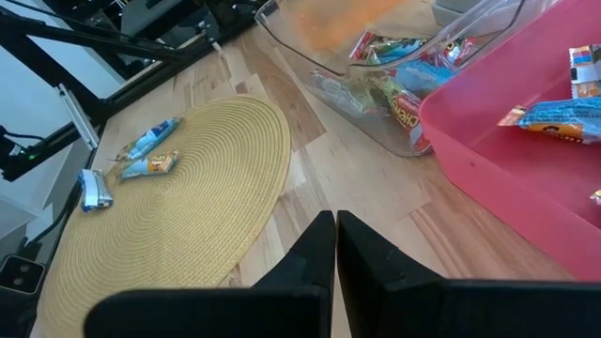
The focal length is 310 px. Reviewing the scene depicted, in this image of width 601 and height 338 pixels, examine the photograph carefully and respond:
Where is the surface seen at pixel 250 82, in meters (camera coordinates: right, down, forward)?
(-0.091, -0.142, 0.498)

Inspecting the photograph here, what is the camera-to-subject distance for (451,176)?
8.89 inches

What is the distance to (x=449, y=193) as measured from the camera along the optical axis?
231mm

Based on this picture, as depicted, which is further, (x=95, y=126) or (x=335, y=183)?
(x=95, y=126)

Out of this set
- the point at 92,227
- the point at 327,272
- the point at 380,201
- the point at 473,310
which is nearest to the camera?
the point at 473,310

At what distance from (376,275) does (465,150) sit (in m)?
0.139

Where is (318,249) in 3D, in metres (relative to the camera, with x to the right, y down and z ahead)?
(0.003, 0.019, 0.073)

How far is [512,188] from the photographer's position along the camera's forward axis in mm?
155

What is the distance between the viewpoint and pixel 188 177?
15.59 inches

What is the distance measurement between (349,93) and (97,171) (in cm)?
43.9

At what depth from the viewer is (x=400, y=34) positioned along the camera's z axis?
15.59 inches

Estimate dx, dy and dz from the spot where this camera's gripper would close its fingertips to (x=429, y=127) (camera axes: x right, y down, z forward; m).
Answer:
(0.068, -0.045, 0.085)

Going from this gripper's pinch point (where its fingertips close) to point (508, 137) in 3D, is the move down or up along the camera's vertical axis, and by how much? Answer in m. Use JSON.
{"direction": "up", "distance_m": 0.043}

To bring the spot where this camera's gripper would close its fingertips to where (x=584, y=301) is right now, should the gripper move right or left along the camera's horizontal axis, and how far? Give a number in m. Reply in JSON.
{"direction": "right", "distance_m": 0.021}

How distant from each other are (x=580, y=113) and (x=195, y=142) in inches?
16.66

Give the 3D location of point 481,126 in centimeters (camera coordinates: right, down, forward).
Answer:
(14.1, -3.5, 24.4)

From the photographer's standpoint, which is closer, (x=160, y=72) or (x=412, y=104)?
(x=412, y=104)

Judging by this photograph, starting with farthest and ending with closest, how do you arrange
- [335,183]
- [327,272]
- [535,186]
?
[335,183] → [535,186] → [327,272]

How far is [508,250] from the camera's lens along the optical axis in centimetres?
19.1

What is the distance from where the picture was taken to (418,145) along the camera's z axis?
0.858ft

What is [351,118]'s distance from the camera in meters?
0.322

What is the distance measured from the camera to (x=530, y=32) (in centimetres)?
21.3

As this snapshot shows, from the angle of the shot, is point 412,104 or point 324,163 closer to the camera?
point 412,104

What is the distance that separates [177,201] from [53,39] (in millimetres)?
483

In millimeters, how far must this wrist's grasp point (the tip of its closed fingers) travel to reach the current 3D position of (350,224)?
19

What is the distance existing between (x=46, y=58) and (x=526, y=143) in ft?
2.630

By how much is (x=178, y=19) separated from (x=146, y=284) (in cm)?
92.4
